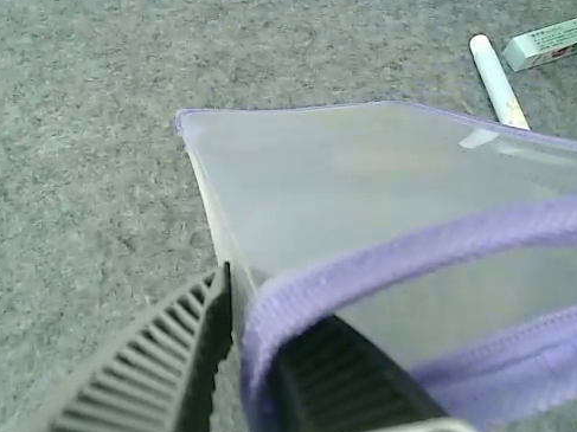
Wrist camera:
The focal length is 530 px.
the spot at column 308, row 58 depth (from camera): 32cm
the spot at column 147, row 421 depth value: 8cm
farther from camera (the spot at column 414, row 410 vs the spot at column 6, row 291): The spot at column 6, row 291
estimated 3D distance, the spot at column 308, row 58 to the spot at column 19, row 143: 17cm
the spot at column 19, row 143 camera range: 29cm
range the spot at column 290, row 117 to the spot at column 6, row 291: 17cm
far object the spot at column 290, row 117 vs the spot at column 513, row 230: The spot at column 290, row 117
